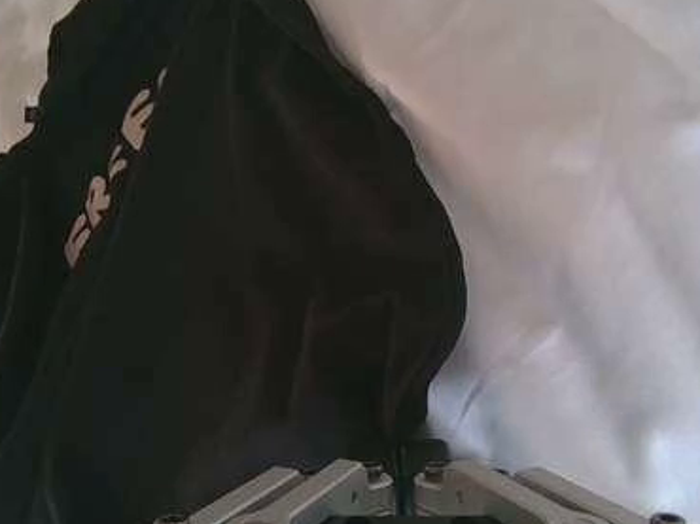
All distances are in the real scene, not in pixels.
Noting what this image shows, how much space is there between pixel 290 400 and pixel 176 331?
0.107 meters

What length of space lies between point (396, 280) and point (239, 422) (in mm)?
96

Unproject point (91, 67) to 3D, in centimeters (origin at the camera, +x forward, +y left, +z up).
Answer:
(60.7, 21.0, 15.8)

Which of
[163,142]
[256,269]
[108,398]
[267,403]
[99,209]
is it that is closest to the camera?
[267,403]

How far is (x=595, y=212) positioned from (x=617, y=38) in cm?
5.8

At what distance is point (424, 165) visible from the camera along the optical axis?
29.0cm

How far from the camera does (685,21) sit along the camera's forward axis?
223 mm

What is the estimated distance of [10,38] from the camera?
3.393ft

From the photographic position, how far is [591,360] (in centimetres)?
22.2

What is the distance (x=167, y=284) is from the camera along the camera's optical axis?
39.2 centimetres

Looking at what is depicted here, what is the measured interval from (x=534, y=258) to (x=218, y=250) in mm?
176

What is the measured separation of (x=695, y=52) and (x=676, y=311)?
0.077 m

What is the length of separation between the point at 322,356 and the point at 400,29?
0.144 metres

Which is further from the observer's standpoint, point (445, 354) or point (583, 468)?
point (445, 354)

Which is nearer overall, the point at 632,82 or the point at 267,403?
the point at 632,82

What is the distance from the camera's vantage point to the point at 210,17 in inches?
18.51

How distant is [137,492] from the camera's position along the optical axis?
35.3cm

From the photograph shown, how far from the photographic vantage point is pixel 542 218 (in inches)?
9.63

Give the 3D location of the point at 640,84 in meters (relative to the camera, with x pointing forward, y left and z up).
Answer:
(0.229, -0.090, 0.055)

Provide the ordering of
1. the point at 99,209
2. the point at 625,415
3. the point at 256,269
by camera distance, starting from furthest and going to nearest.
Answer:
1. the point at 99,209
2. the point at 256,269
3. the point at 625,415

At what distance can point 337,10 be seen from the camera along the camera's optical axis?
1.171ft

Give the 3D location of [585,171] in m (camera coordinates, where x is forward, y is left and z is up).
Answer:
(0.236, -0.075, 0.029)

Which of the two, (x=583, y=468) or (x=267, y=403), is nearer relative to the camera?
(x=583, y=468)
